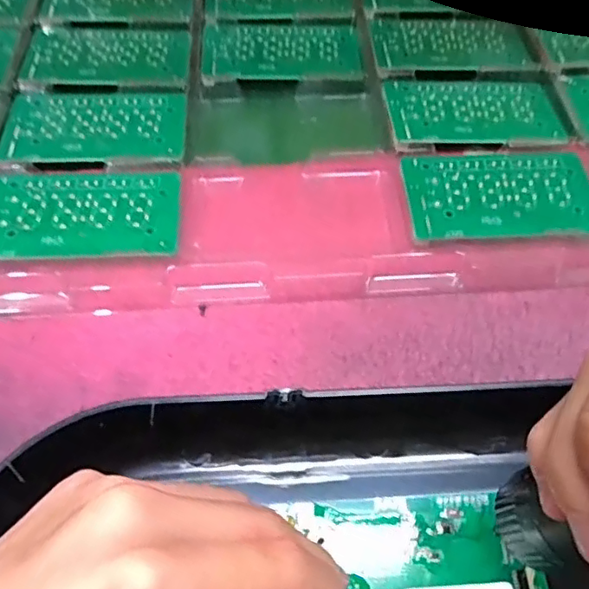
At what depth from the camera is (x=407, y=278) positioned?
29.7 cm

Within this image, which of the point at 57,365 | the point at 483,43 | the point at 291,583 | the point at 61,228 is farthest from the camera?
the point at 483,43

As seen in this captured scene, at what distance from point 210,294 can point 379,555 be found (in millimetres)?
146

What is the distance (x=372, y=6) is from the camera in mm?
413

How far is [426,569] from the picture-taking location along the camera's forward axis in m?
0.224

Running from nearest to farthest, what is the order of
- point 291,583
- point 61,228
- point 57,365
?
point 291,583 < point 57,365 < point 61,228

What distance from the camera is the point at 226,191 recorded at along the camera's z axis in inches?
12.78

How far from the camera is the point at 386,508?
0.772 feet

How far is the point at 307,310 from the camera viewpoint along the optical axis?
29.2cm

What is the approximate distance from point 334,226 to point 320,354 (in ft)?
0.252

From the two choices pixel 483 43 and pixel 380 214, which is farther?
pixel 483 43

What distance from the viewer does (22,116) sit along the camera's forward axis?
1.141 feet

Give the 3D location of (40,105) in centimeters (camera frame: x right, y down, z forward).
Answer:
(-15.7, -11.7, 35.4)

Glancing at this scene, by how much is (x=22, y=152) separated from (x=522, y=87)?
0.313 metres

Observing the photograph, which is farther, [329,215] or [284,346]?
[329,215]

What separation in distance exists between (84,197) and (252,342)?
127 mm

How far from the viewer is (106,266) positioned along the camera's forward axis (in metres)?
0.299

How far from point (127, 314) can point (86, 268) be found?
0.035 metres

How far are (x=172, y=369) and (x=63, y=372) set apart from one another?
0.051m

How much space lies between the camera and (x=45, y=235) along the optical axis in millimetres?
303

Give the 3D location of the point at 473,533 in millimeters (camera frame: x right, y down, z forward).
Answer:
(72, 96, 229)

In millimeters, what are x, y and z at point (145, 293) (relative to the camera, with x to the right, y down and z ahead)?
(-76, -1, 292)

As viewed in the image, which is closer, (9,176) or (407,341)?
(407,341)
